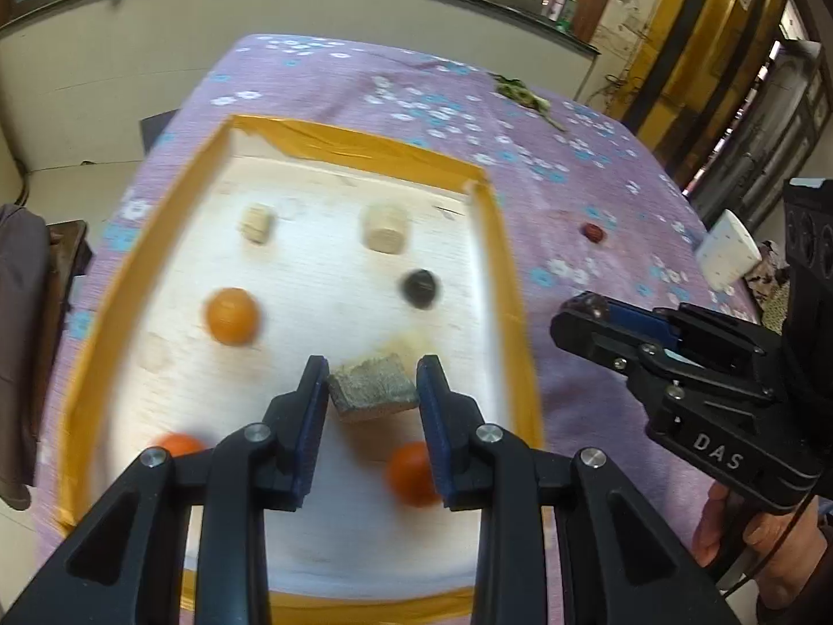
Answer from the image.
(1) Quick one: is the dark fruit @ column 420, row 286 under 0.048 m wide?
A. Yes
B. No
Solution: A
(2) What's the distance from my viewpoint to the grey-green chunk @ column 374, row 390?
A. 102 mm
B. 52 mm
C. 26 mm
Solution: A
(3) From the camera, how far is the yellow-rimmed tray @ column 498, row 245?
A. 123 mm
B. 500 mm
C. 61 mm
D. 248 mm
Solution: D
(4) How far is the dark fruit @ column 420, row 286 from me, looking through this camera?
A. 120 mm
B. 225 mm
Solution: B
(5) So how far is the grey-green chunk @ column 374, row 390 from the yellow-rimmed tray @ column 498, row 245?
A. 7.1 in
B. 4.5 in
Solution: A
